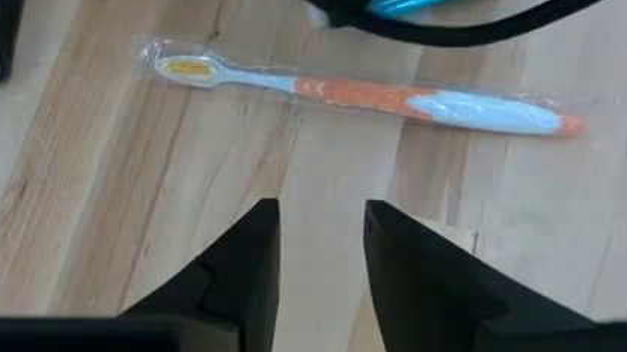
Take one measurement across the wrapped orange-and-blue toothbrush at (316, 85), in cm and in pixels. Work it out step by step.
Physical size ≈ 20.0 cm
Edges: (143, 57), (583, 130)
Apparent size = √((583 - 143)² + (130 - 57)²) = 446 px
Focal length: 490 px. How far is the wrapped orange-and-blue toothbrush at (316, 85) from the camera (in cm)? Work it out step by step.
Distance from the camera = focal length · physical size / apparent size = 490 · 20.0 / 446 = 22.0 cm
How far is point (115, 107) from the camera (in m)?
0.24
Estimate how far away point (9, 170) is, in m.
0.24
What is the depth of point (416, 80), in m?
0.22
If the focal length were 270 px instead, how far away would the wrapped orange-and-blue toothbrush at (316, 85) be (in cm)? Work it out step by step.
Distance from the camera = focal length · physical size / apparent size = 270 · 20.0 / 446 = 12.1 cm
